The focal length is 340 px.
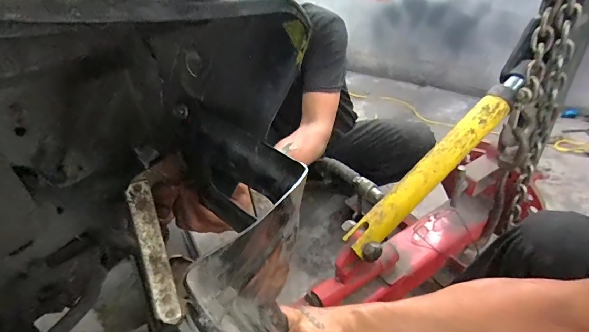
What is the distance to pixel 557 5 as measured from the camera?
1.907 feet

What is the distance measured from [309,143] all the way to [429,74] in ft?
4.694

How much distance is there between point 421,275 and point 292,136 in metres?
0.446

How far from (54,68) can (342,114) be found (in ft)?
2.366

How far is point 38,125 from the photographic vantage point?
401mm

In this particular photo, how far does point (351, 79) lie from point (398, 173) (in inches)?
45.06

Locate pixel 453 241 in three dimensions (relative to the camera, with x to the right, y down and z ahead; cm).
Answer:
(38.7, 18.5, 83.2)

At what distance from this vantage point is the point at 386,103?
1.677 metres

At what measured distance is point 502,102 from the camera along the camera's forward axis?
0.656 m

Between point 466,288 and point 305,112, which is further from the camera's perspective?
point 305,112

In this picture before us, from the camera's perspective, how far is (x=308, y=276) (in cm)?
97.1

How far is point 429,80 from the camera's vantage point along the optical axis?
5.954 ft

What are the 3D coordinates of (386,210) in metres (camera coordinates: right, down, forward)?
(0.175, 0.084, 0.650)

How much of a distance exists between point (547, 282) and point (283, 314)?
0.297m

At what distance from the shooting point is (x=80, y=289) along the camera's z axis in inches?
23.54

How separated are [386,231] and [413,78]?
56.12 inches

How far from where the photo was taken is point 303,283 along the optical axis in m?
0.944

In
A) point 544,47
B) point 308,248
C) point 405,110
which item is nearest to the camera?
point 544,47

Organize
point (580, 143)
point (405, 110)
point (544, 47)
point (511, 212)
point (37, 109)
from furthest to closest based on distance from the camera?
point (405, 110) → point (580, 143) → point (511, 212) → point (544, 47) → point (37, 109)

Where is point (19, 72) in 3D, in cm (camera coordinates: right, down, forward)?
(-29.6, -10.0, 36.8)

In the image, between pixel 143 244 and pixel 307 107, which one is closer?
pixel 143 244

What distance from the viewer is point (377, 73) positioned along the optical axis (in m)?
1.917

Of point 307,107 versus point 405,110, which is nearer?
point 307,107
